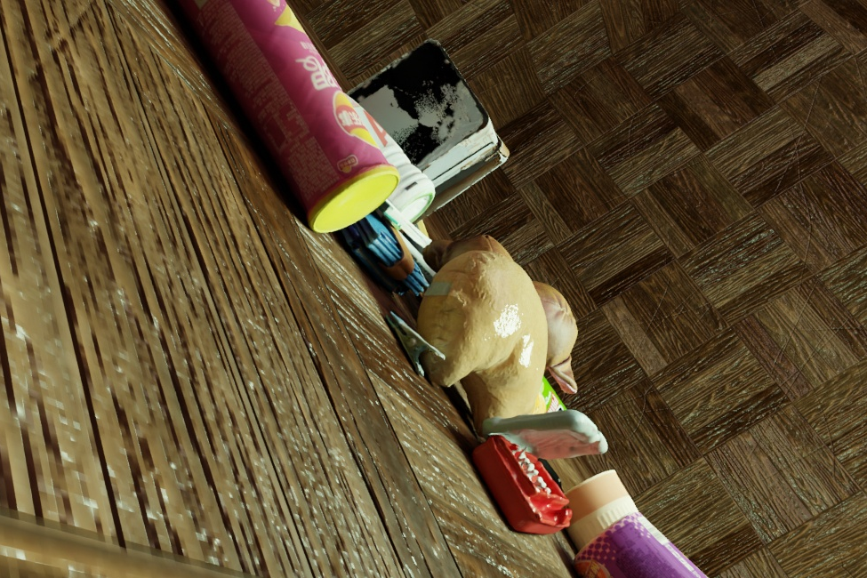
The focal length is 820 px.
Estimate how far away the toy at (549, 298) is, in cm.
85.9
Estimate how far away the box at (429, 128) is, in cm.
95.9
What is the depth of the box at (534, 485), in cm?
68.7
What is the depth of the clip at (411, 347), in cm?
62.7
